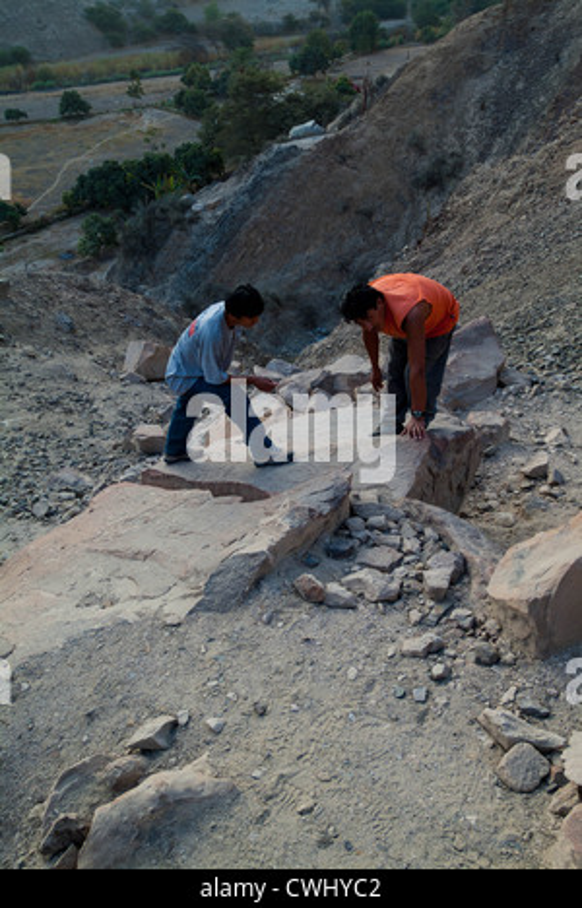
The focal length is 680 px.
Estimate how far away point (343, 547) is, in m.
3.023
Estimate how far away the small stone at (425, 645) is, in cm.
242.6
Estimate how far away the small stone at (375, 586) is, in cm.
274.4
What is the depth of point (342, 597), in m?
2.670
